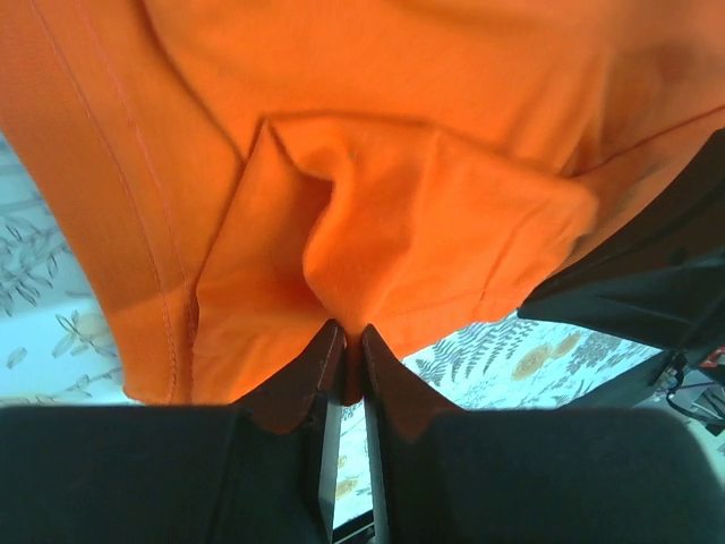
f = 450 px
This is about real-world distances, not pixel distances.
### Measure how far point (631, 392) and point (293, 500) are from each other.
64.2 cm

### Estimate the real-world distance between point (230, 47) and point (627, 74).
17.9 cm

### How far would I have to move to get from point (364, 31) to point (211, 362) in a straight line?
12.5 cm

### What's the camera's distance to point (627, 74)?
19.8 cm

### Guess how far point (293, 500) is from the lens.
6.0 cm

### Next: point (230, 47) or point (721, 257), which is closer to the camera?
point (230, 47)

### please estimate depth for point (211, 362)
16.8 cm

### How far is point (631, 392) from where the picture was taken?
57.1 cm

